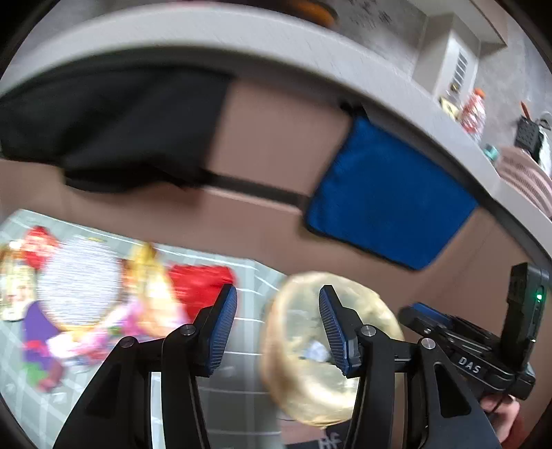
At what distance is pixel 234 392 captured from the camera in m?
0.177

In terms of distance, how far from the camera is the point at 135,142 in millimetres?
191

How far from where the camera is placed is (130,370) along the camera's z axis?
0.048 m

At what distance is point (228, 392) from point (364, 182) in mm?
309

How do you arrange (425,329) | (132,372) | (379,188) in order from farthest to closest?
1. (379,188)
2. (425,329)
3. (132,372)

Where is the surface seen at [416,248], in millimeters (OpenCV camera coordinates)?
(282, 31, 360)

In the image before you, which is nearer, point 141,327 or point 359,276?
point 141,327

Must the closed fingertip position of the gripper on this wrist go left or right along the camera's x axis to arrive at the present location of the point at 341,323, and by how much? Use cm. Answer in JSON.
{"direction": "right", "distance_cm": 2.8}

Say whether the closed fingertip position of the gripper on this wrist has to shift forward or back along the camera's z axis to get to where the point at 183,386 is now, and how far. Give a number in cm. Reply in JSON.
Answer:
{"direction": "back", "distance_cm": 8.4}

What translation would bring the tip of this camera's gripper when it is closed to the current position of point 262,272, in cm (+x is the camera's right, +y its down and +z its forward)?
(-2.3, 3.0, 21.7)

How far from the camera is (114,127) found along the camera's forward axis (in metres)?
0.189

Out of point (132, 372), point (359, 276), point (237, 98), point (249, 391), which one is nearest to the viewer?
point (132, 372)

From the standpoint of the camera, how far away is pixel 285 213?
0.306 meters

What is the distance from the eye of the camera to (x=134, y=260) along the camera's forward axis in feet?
0.567

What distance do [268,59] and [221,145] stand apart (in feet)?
0.389

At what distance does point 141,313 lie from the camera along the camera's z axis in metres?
0.152

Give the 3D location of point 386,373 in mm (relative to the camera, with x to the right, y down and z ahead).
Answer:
(35, 45, 50)

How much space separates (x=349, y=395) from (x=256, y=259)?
0.253 meters

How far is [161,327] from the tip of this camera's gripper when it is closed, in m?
0.118

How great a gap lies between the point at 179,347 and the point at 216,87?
0.241 m

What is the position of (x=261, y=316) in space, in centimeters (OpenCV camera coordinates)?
(-2.0, 11.1, 26.8)

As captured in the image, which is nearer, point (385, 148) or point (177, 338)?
point (177, 338)

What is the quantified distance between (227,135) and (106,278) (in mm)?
211

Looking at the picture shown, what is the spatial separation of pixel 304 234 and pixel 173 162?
0.215m

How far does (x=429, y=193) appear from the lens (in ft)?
0.939

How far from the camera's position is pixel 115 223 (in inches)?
11.35

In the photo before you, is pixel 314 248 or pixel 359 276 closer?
pixel 314 248
